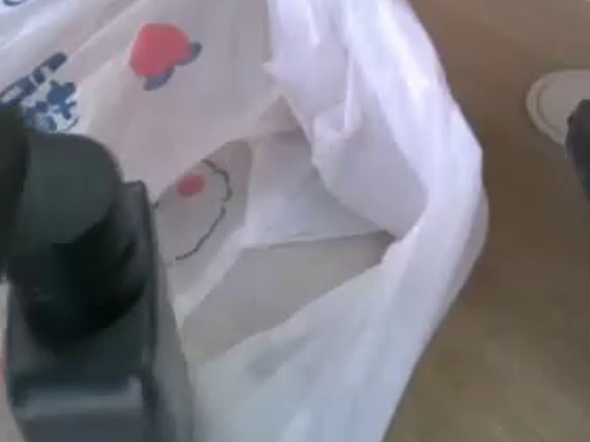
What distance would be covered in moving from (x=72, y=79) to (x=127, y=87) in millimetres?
25

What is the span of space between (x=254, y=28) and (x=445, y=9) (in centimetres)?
17.3

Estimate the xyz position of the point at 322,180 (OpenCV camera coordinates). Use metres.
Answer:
(0.011, -0.017, 0.292)

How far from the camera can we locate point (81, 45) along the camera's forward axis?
0.252m

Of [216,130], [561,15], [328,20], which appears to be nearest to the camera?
[328,20]

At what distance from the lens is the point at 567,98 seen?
14.37 inches

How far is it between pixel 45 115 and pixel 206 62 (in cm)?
7.1

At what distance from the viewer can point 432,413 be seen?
0.832ft

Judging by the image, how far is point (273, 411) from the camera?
0.692 feet

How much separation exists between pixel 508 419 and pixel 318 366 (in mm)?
80

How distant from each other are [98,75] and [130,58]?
1.5cm

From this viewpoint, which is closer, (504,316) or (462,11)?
(504,316)

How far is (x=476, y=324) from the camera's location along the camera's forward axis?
0.913ft

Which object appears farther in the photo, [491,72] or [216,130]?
[491,72]

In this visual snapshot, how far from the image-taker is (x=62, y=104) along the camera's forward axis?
260 mm

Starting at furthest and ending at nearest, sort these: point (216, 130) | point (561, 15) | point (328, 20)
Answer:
point (561, 15) → point (216, 130) → point (328, 20)

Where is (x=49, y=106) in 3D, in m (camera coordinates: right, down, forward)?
(-0.094, -0.044, 0.257)

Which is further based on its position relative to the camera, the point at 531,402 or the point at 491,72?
the point at 491,72

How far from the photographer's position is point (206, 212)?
0.986 feet

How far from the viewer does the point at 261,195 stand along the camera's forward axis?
0.301 metres

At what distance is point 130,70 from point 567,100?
22.6 cm

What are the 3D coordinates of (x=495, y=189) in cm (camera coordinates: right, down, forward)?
(9.2, -1.5, 32.5)

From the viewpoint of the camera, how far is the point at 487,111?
0.362 m
